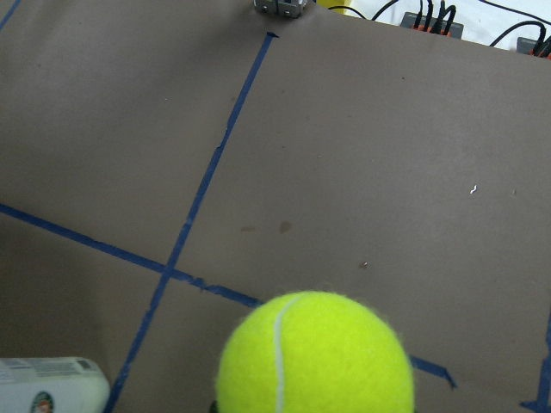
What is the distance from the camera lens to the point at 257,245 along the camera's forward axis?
17.56 inches

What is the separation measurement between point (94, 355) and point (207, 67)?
1.229 feet

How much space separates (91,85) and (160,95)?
101 millimetres

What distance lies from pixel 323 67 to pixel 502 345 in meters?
0.376

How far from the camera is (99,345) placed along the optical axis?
42.6 cm

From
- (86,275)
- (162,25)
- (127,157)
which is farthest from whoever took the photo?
(162,25)

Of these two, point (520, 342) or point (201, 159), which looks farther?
point (201, 159)

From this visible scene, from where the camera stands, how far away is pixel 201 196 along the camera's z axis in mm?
471

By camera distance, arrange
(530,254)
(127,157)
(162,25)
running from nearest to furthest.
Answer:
(530,254)
(127,157)
(162,25)

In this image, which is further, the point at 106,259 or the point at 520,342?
the point at 106,259

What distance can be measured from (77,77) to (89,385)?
39.7cm

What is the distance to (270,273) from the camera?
435mm

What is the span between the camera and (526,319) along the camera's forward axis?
1.300ft

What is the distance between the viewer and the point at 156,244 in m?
0.457

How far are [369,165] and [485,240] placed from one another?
0.148m

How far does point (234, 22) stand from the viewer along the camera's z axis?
55.1cm

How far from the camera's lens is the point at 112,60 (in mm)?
549

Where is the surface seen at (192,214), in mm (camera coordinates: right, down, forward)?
(-98, 11, 465)

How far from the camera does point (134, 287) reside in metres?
0.443

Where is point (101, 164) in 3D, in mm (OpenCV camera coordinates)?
(-219, -51, 497)

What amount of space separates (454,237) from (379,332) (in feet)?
0.973

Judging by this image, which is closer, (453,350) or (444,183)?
(453,350)

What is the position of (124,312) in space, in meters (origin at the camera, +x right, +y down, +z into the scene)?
(-0.166, 0.118, 0.435)
